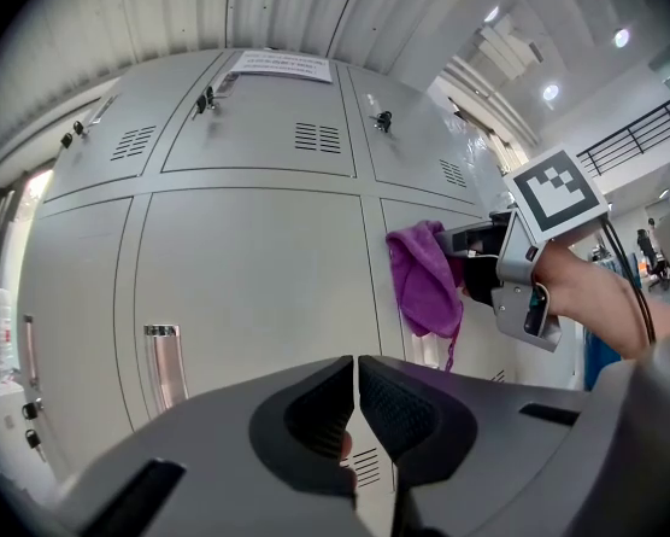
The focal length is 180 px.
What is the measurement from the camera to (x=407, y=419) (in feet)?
0.20

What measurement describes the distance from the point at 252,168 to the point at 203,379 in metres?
0.23

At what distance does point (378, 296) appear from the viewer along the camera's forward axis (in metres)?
0.20

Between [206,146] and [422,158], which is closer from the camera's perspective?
[206,146]

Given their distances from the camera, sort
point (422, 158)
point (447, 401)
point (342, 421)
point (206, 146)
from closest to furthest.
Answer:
1. point (447, 401)
2. point (342, 421)
3. point (206, 146)
4. point (422, 158)

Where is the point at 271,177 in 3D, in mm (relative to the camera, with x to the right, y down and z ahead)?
(-78, -109, 203)

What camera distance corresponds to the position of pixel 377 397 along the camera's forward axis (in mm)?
82

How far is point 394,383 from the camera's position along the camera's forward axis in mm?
72

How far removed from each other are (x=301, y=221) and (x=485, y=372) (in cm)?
37.2

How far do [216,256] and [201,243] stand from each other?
0.073 feet

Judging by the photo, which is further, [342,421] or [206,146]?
[206,146]

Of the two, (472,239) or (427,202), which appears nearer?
(472,239)

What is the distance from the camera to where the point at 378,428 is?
80 millimetres

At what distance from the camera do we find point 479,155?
20.49 inches

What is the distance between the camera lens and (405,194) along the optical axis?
255 millimetres

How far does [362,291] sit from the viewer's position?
0.658 ft

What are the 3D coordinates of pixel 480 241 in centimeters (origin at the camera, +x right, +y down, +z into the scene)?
(13.9, -2.6, 14.3)

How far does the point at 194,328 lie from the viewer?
0.15 m

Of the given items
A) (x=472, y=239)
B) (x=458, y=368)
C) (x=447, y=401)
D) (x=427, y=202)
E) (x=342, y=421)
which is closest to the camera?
(x=447, y=401)

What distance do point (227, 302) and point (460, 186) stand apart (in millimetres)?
448

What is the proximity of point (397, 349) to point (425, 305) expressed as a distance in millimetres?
62

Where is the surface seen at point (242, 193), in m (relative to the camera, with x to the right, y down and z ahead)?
(-0.105, -0.084, 0.189)

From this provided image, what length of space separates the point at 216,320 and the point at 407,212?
0.27 m
